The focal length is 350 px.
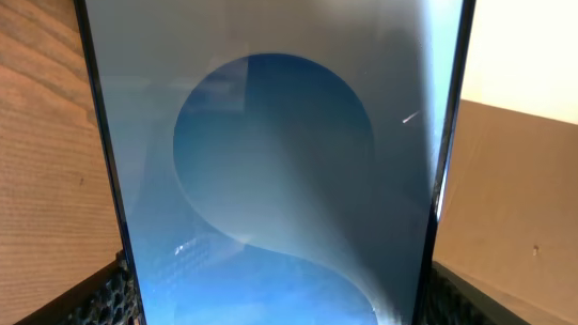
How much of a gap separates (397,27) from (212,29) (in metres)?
0.036

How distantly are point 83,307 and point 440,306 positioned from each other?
0.253ft

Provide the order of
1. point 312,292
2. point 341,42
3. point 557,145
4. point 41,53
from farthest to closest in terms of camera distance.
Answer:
point 557,145, point 41,53, point 312,292, point 341,42

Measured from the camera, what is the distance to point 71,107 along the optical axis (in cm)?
20.6

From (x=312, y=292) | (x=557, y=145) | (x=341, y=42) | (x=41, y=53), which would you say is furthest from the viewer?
(x=557, y=145)

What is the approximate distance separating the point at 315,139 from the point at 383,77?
0.060 feet

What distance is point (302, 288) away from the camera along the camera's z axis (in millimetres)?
87

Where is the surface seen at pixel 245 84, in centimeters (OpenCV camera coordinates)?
(-0.9, -1.6, 7.0)

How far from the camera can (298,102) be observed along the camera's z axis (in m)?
0.071

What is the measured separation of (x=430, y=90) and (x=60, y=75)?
8.12 inches

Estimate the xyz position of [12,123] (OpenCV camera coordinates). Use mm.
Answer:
(-152, -21, 183)

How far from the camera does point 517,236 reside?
78.5 centimetres

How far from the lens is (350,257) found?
0.276 ft

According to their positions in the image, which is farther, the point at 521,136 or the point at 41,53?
the point at 521,136

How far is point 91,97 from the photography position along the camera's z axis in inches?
8.43

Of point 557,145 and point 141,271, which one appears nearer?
point 141,271

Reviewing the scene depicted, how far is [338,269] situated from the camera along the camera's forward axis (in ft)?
0.280

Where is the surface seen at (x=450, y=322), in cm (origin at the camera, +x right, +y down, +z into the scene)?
(3.5, 3.5, 7.7)

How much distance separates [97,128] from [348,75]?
0.208 meters

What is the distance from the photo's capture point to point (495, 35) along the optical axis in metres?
0.584

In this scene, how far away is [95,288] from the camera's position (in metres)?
0.074

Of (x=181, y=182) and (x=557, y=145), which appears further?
(x=557, y=145)

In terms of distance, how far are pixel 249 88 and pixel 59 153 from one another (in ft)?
0.636
